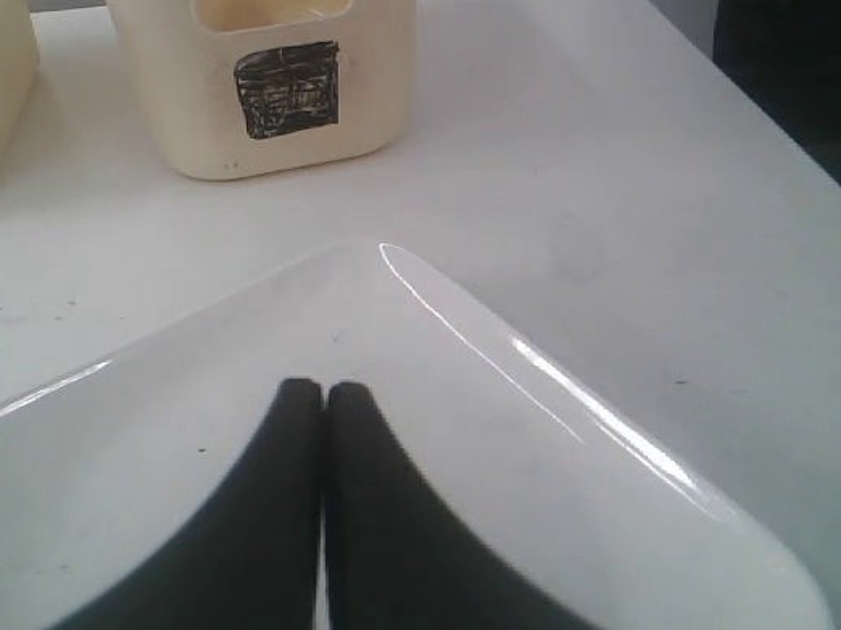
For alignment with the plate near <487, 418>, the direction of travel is right.
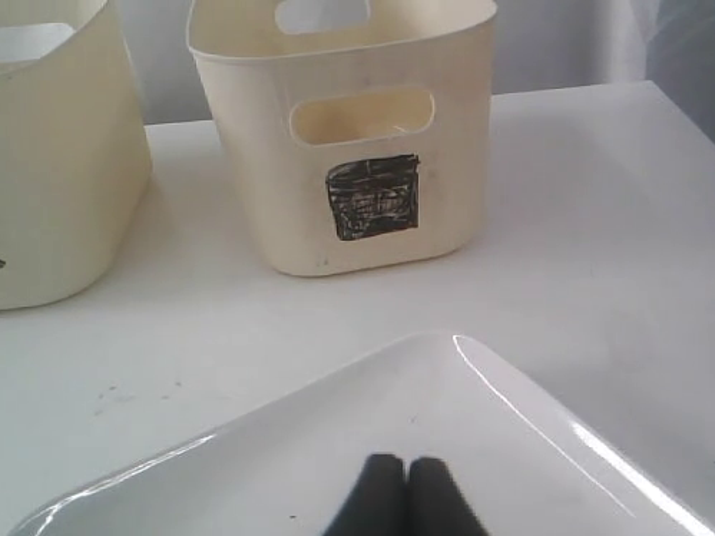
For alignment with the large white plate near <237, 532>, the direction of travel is left.
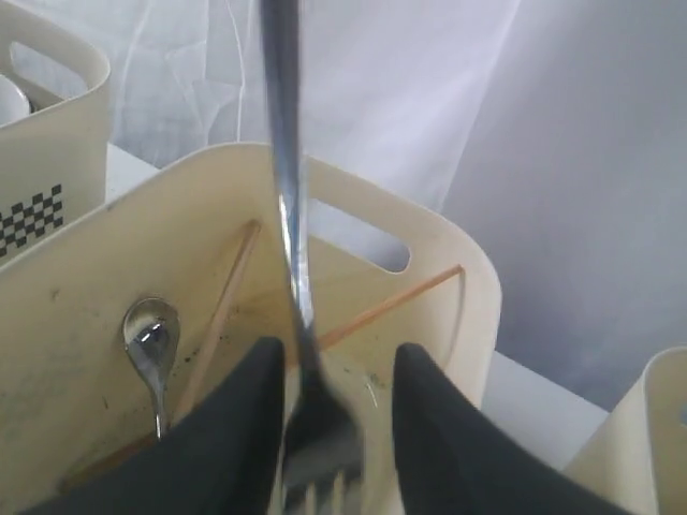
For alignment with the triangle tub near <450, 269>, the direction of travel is right.
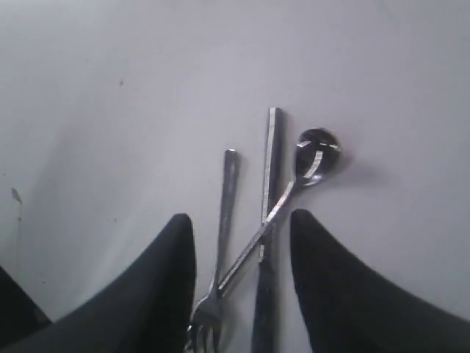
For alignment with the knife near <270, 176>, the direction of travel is right.
